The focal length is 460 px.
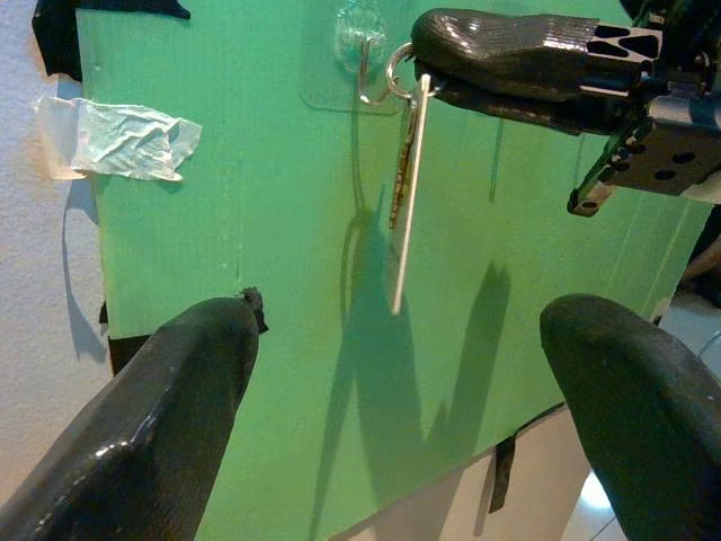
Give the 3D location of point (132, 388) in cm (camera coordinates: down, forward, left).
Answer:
(1.7, 6.6, 3.3)

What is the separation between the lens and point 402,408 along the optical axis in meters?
0.31

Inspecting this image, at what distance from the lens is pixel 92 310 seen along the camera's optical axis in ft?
0.55

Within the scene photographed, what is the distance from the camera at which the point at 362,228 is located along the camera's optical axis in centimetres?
23.0

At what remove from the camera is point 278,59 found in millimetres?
177

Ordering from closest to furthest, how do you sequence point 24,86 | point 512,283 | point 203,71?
point 24,86 < point 203,71 < point 512,283

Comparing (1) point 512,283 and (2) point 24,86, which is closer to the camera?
(2) point 24,86

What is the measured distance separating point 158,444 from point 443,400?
29.8 cm

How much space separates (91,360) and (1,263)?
48 mm

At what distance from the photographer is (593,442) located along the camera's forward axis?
0.08 meters

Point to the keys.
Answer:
(404,169)

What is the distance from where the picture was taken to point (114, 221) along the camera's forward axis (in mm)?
161

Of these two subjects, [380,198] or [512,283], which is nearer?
[380,198]

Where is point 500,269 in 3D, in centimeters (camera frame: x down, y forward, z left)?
(0.0, 31.9, -9.5)

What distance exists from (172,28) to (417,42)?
0.264ft

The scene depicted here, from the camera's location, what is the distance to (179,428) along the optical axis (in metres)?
0.07

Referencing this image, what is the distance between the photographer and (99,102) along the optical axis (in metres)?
0.14

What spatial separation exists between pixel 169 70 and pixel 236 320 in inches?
4.30
